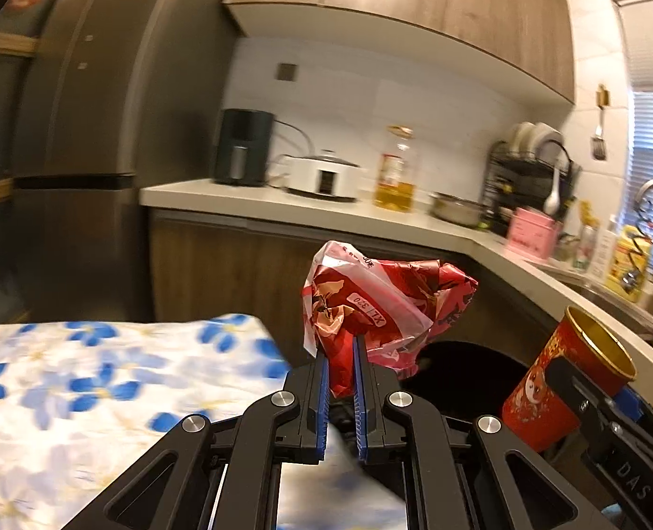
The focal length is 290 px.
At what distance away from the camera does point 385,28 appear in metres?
0.812

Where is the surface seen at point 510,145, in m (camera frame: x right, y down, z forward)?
(0.806, -0.540, 1.008)

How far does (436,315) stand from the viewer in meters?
0.133

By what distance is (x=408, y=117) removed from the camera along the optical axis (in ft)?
3.836

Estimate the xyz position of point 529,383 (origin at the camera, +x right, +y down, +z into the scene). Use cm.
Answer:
(12.5, 7.3, 13.4)

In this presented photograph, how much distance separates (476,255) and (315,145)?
0.839 metres

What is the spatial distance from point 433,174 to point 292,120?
69.4 cm

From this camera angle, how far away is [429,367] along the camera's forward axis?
1.173 ft

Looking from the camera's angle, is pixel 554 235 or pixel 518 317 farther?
pixel 554 235

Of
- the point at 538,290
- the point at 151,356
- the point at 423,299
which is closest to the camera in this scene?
the point at 423,299

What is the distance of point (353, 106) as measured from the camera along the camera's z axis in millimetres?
1156

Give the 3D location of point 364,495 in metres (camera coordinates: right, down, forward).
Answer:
(0.031, 0.212, 0.201)

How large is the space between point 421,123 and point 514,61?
55.1 centimetres

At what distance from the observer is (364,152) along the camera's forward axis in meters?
1.217

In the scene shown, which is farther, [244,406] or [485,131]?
[485,131]

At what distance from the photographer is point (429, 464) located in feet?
0.162

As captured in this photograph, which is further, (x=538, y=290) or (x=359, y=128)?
(x=359, y=128)

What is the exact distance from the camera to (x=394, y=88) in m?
1.123

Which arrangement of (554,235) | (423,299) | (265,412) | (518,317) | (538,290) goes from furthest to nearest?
(554,235), (518,317), (538,290), (423,299), (265,412)

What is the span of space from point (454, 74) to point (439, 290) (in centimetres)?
145.8

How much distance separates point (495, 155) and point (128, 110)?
149.8cm

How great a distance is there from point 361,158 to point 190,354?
3.629 feet

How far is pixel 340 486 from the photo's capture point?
20.9 cm
